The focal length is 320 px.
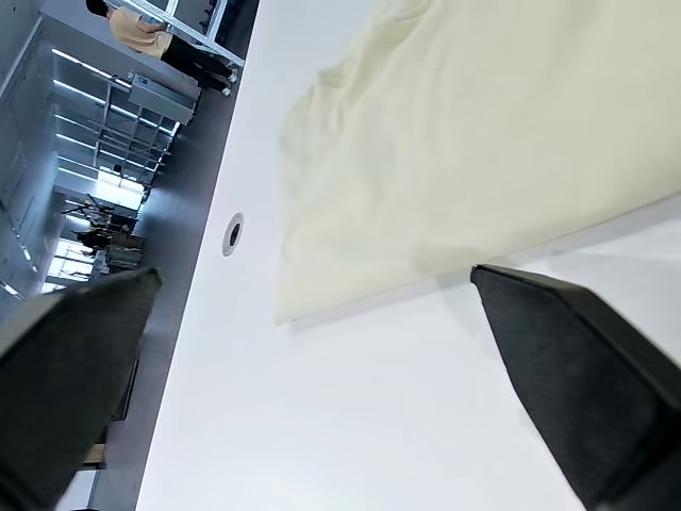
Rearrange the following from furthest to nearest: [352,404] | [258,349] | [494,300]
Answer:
[258,349] > [352,404] > [494,300]

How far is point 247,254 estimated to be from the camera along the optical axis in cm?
38.2

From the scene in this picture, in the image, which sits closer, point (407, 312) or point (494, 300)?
point (494, 300)

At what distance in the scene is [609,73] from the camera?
4.77 inches

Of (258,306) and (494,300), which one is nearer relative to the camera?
(494,300)

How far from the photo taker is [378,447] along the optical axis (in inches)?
6.17

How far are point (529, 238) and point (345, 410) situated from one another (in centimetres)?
12.8

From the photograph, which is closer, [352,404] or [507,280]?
[507,280]

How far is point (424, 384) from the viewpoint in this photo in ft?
0.48

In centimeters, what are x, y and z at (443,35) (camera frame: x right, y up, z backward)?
(6.6, 14.8, -20.4)

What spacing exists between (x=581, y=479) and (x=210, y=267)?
0.49 metres

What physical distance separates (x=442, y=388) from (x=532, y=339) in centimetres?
7.8

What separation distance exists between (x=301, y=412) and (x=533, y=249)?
0.546 ft

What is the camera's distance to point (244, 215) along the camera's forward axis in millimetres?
434

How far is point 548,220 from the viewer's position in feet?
0.41

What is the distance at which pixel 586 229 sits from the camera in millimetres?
115

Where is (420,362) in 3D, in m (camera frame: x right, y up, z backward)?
(0.039, -0.044, -0.151)

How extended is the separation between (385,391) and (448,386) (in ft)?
0.12

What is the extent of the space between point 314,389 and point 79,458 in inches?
6.02

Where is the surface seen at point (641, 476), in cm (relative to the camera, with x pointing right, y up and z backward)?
(4.2, -2.9, -4.4)

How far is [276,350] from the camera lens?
25.9 cm

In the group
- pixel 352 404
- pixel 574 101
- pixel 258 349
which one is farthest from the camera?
pixel 258 349

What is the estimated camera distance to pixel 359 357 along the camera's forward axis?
184 mm
